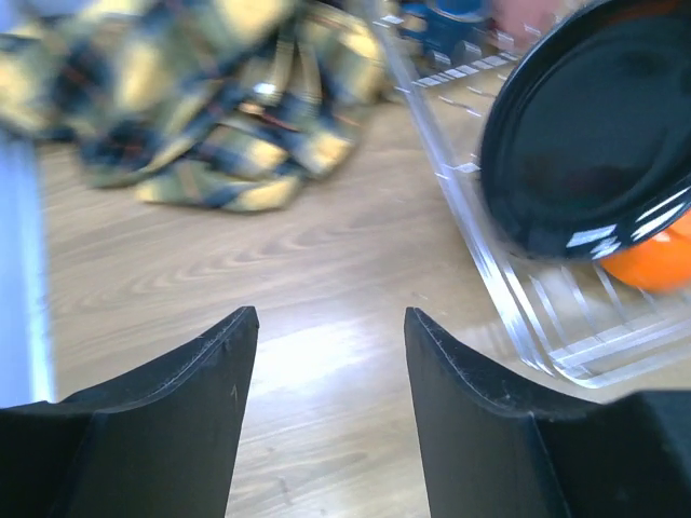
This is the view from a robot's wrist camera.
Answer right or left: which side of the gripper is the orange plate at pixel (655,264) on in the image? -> Right
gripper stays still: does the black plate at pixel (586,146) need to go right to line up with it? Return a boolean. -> False
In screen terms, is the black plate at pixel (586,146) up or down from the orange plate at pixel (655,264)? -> Up
